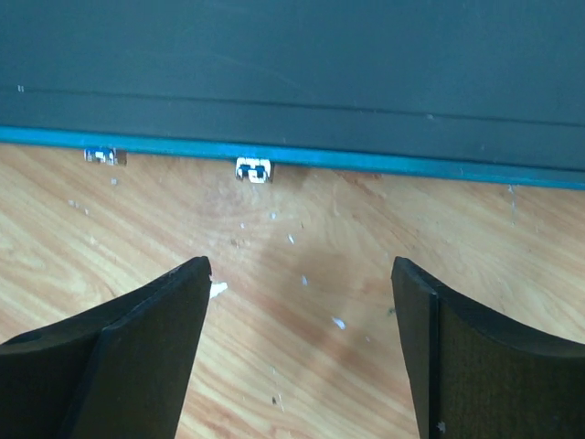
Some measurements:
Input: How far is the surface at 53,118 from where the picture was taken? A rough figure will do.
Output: 16 cm
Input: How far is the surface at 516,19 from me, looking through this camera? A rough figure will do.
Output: 13 cm
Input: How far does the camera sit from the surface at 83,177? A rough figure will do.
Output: 21 cm
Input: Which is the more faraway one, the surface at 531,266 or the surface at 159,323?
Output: The surface at 531,266
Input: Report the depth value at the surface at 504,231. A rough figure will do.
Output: 18 cm
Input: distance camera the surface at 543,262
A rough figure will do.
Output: 17 cm
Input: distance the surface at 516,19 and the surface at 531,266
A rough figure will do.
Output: 11 cm
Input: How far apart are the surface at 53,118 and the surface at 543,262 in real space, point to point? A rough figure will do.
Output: 22 cm
